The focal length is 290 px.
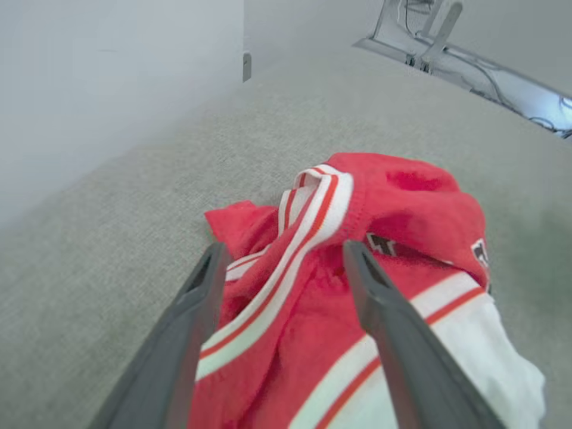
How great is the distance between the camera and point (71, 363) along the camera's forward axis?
169 mm

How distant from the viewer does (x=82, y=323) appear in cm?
18.5

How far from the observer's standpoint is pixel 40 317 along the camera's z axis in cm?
18.5

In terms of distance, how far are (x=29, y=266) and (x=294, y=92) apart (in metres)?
0.331

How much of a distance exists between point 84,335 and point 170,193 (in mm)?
124

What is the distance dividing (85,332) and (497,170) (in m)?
0.404

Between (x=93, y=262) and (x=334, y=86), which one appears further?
(x=334, y=86)

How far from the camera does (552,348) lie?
0.204m

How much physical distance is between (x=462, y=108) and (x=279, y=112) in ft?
0.886

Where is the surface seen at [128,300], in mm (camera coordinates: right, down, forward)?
(-104, 57, 196)

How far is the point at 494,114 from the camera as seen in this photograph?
41.5 centimetres

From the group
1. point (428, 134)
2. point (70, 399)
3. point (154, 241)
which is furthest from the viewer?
point (428, 134)

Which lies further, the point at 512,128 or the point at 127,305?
the point at 512,128

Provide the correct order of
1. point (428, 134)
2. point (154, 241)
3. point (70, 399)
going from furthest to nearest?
point (428, 134), point (154, 241), point (70, 399)

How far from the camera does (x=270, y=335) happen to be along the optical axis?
0.152 m

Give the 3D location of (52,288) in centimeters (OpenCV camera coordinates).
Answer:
(-15.9, 5.0, 19.9)

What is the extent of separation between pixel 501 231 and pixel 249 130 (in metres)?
0.267

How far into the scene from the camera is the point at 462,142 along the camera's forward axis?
13.83 inches

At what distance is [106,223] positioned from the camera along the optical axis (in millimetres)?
236

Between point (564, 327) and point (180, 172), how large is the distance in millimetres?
341

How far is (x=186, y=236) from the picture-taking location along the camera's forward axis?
0.231 metres

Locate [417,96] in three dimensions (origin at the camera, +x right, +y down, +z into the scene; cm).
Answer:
(19.1, -17.1, 42.0)

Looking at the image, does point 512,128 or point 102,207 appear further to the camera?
point 512,128
